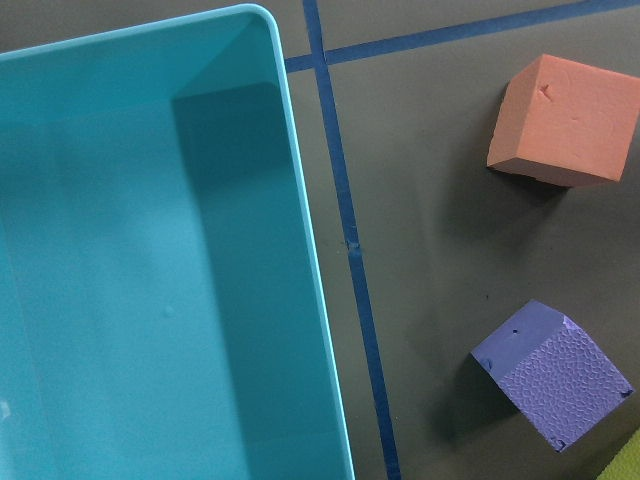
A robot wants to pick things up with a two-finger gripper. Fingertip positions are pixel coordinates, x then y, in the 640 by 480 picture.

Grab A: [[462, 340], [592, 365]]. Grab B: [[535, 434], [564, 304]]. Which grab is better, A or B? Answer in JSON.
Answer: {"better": "B", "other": "finger_hits_object"}

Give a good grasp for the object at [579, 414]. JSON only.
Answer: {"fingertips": [[496, 410], [591, 328]]}

